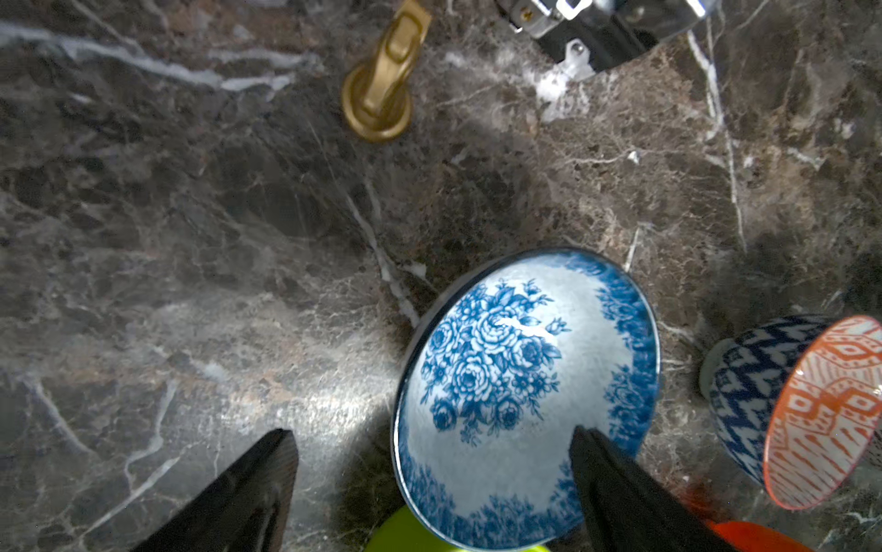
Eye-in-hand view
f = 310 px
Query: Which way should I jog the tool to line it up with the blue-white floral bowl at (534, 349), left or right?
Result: It's right for the blue-white floral bowl at (534, 349).
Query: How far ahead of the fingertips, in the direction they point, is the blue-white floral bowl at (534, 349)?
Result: Roughly 2.1 in ahead of the tips.
